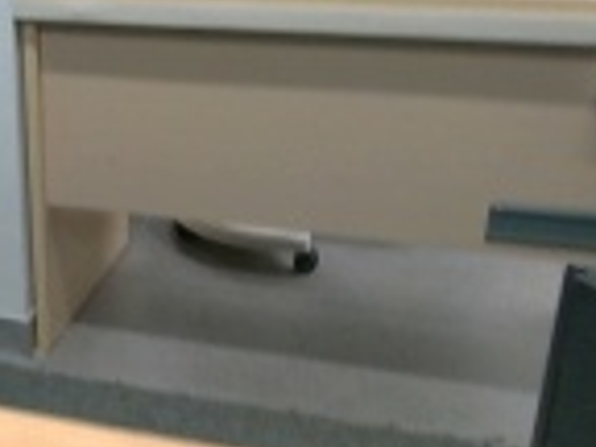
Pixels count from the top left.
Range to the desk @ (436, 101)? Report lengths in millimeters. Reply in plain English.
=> The desk @ (436, 101) lies at roughly 1502 millimeters from the camera.
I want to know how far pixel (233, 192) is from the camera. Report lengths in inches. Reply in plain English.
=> From the viewpoint of this photo, pixel (233, 192) is 63 inches away.
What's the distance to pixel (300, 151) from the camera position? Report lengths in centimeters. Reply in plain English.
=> Along the camera's viewing axis, pixel (300, 151) is 156 centimeters out.
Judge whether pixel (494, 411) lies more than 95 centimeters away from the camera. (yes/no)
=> Yes
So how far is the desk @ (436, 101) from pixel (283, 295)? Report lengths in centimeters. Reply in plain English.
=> The 3D distance between the desk @ (436, 101) and pixel (283, 295) comes to 73 centimeters.
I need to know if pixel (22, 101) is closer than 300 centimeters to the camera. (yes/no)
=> Yes
